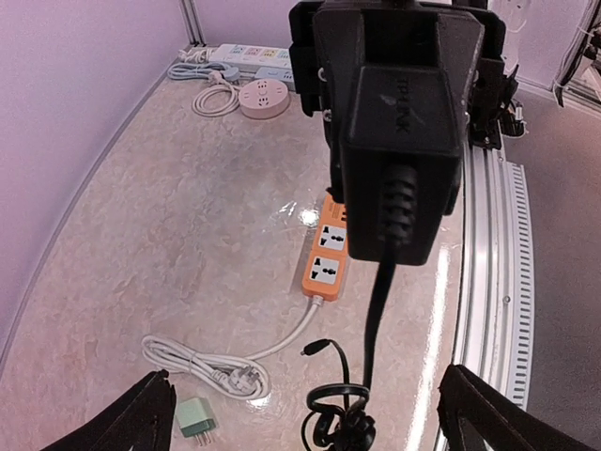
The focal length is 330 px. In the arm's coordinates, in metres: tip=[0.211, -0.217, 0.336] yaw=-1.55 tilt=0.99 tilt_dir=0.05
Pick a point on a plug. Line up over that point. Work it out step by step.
Plug: at (194, 415)
Where the gripper would land: (320, 398)
Gap right in the image ≈ -0.154 m
Gap up in the image ≈ -0.026 m
Image right, in the arm's axes = (cos(yaw), sin(yaw)) = (cos(-1.55), sin(-1.55)) = (0.021, -1.000)
Image up, in the arm's axes = (-sin(yaw), cos(yaw)) = (1.000, 0.021)
Move = gap right * image right + gap up * image up = -0.154 * (0.021, -1.000) + (-0.026) * (1.000, 0.021) = (-0.029, 0.153) m
Target = tip + move = (0.211, -0.217) + (-0.029, 0.153) = (0.182, -0.064) m
Distance to move = sqrt((-0.029)^2 + 0.153^2) = 0.156 m
Already lined up (within 0.02 m)? 0.156 >= 0.02, so no
